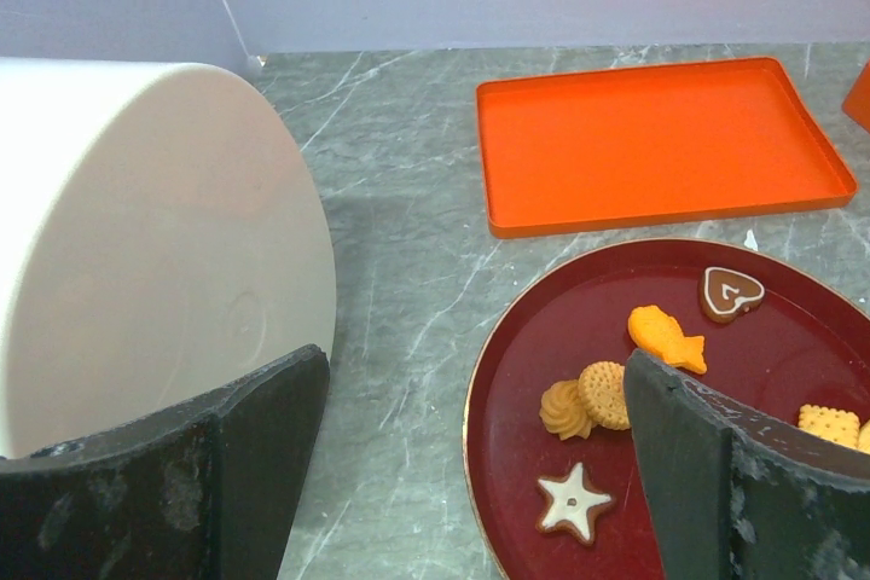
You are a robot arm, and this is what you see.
Is the star sitting left or right of the fingertips?
[A] left [B] right
Answer: [B]
Say whether the arm needs to shift left or right to align with the dark red plate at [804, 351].
[A] right [B] left
Answer: [A]
remaining fingertip advance to the star?
[A] 21 mm [B] 80 mm [C] 41 mm
Answer: [A]
Quick check: fingertips to the dark red plate, along the approach axis, how far?
[A] 184 mm [B] 126 mm
Answer: [B]
